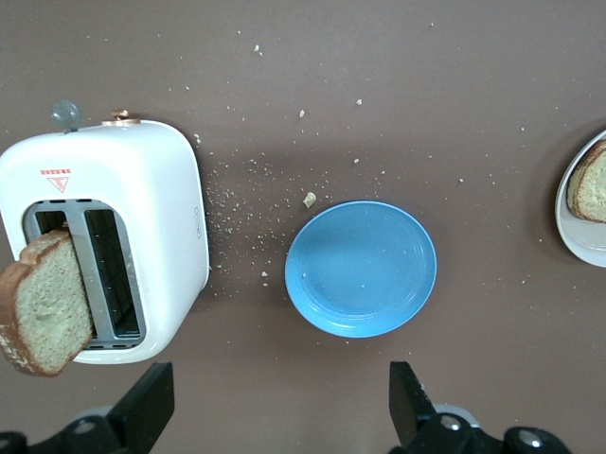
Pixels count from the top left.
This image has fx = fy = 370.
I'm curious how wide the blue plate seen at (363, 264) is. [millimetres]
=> Approx. 197 millimetres.
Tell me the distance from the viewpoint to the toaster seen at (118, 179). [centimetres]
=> Approx. 29.7 centimetres.
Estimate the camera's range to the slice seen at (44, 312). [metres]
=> Approx. 0.291 metres.
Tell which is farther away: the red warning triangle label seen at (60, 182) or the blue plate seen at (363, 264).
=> The blue plate.
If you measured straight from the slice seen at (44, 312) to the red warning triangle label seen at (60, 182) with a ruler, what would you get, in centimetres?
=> Approx. 10.6 centimetres.
